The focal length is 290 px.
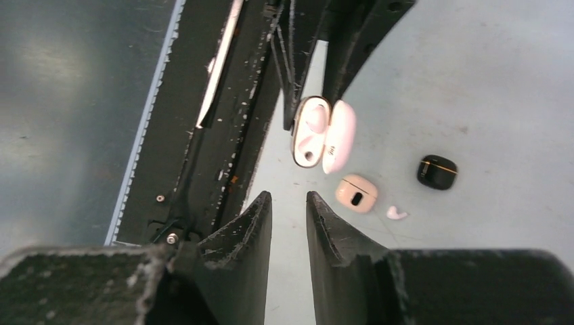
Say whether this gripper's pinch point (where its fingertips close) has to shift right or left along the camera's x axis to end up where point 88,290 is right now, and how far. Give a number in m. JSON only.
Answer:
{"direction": "left", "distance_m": 0.021}

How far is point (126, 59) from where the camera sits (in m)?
0.37

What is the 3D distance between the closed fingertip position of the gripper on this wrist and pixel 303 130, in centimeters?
7.4

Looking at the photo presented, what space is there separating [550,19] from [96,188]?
0.68 metres

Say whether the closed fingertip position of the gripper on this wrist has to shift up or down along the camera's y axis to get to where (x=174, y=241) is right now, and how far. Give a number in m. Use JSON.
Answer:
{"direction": "down", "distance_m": 0.085}

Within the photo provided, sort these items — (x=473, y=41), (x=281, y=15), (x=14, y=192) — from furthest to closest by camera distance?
1. (x=473, y=41)
2. (x=14, y=192)
3. (x=281, y=15)

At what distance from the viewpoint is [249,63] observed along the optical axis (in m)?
0.39

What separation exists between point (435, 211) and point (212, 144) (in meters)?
0.33

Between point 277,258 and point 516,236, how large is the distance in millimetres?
356

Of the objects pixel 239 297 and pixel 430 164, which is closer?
pixel 239 297

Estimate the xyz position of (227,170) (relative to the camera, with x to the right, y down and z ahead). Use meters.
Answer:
(-0.083, 0.010, 0.389)

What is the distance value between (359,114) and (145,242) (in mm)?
333

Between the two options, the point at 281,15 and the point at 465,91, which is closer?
the point at 281,15

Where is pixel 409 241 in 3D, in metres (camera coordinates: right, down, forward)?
(0.172, 0.112, 0.415)

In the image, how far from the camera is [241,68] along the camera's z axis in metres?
0.39

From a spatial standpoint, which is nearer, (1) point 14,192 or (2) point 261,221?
(2) point 261,221

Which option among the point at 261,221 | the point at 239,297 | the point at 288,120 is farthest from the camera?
the point at 288,120

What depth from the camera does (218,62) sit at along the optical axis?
1.252ft

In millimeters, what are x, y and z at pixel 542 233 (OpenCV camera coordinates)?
(379, 105, 432)

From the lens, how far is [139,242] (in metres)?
0.38

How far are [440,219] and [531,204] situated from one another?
0.472ft

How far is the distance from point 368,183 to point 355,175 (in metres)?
0.02

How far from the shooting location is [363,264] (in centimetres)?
4.2

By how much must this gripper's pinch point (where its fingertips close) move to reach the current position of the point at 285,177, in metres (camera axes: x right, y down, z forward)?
(-0.004, 0.002, 0.249)

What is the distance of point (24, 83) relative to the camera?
363mm

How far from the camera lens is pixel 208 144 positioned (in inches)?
15.17

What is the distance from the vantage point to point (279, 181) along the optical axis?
398 mm
